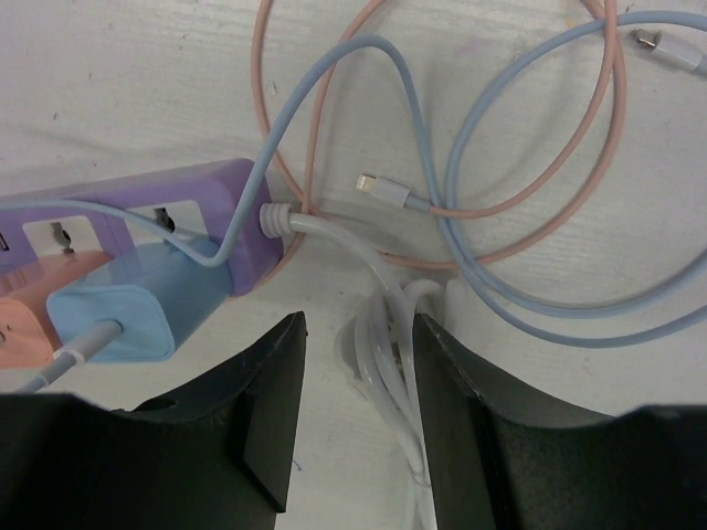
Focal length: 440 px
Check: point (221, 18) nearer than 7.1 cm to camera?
no
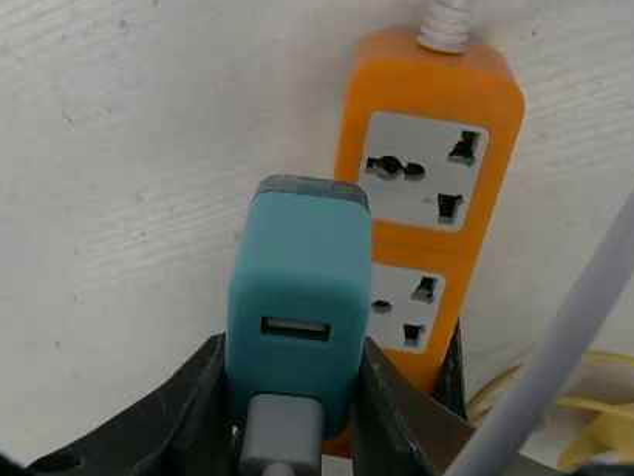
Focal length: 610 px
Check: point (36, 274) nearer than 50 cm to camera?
yes
